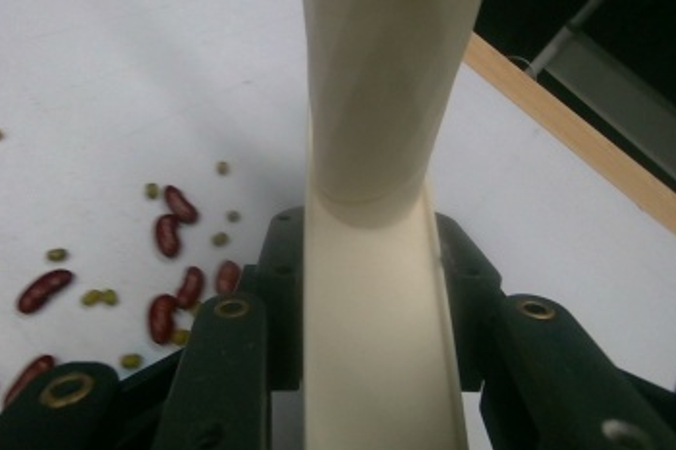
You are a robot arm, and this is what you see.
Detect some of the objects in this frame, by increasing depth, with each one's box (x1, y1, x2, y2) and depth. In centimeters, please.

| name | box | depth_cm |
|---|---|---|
| red kidney bean | [4, 355, 56, 406] | 10.9 |
| red kidney bean | [17, 268, 73, 313] | 11.8 |
| red kidney bean | [149, 294, 178, 344] | 12.6 |
| red kidney bean | [176, 267, 205, 309] | 13.4 |
| red kidney bean | [214, 261, 241, 295] | 14.1 |
| red kidney bean | [155, 214, 182, 257] | 14.1 |
| red kidney bean | [164, 185, 199, 224] | 15.0 |

